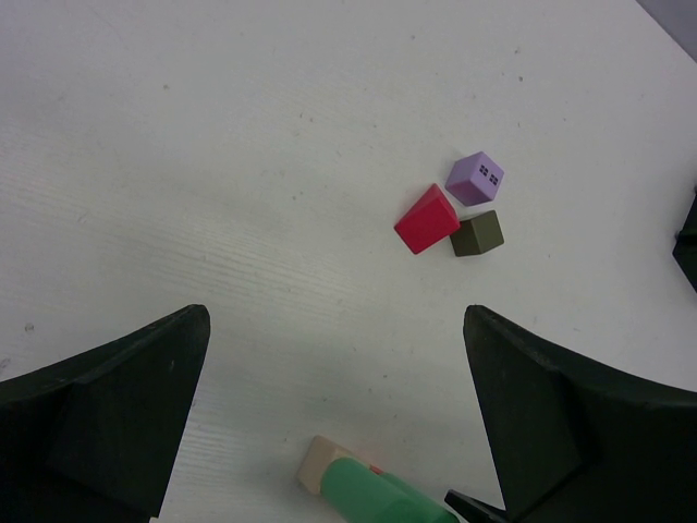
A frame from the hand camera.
width of the red block near (431, 220) in scene (inches): 1.7
the purple cube near (475, 177) width across (inches): 1.7
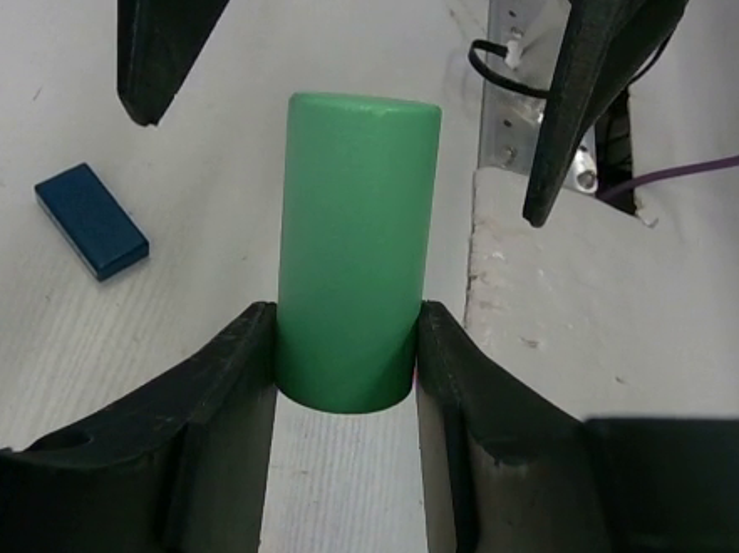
width of the blue block near (81, 205) in scene (inches): 1.2
the green cylinder near (359, 171) width across (inches): 1.1
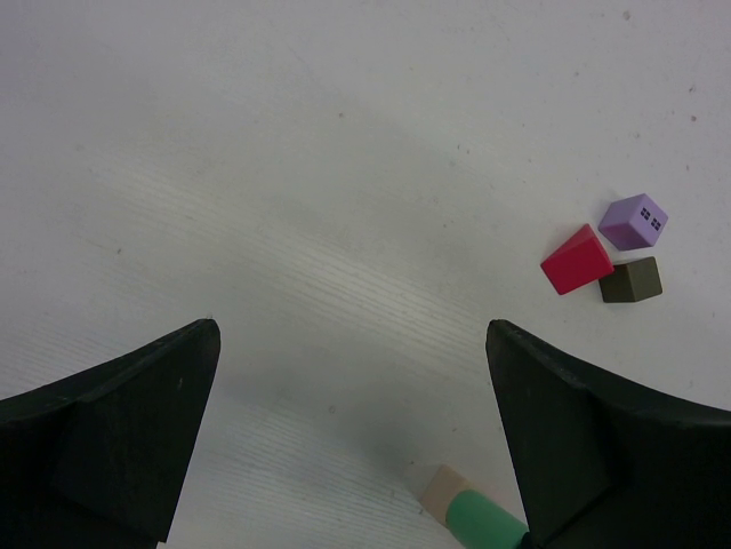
width of the dark olive cube near (633, 283) in scene (inches): 1.1
